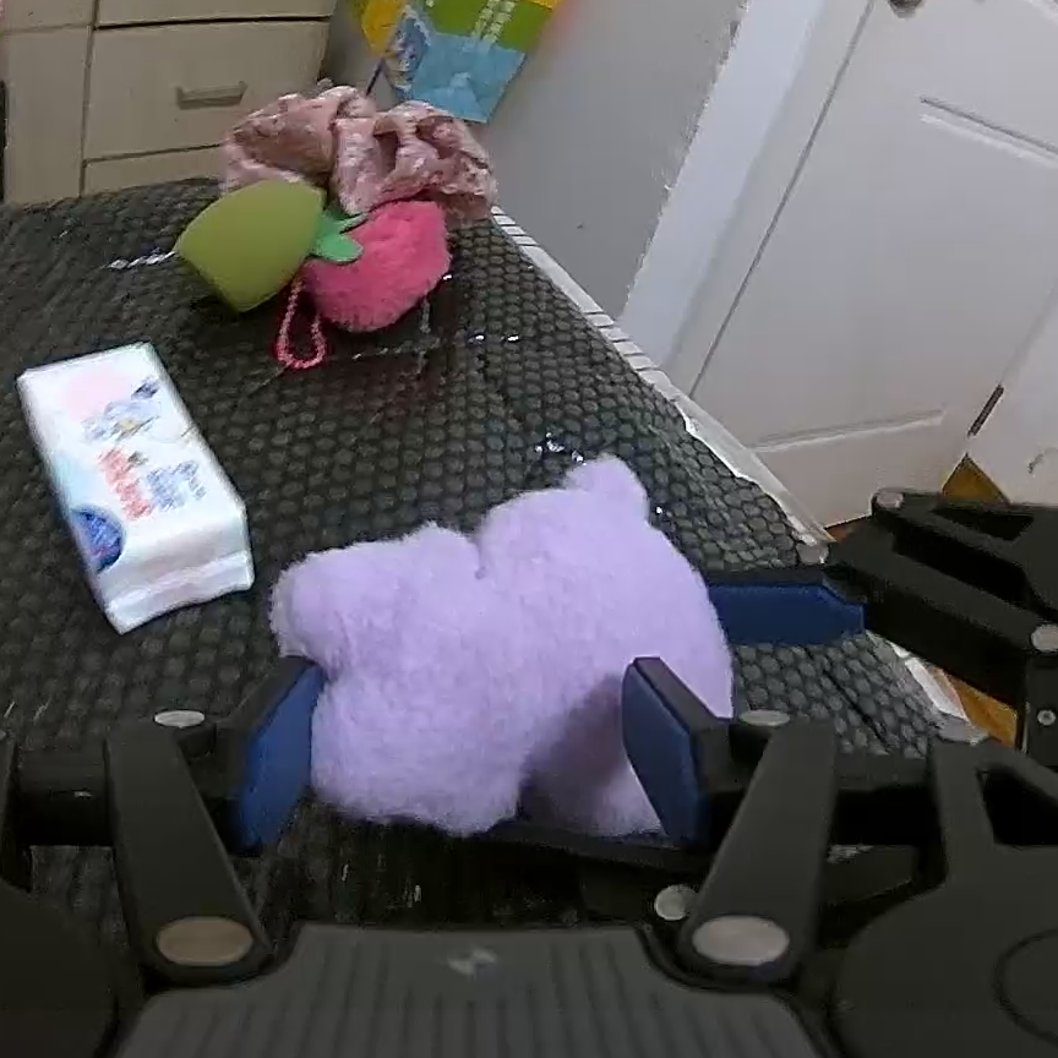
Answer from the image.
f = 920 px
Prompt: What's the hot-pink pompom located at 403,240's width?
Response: 3.4 cm

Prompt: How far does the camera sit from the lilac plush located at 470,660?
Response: 15.8 cm

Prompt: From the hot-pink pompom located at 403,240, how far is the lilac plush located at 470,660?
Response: 20.1 cm

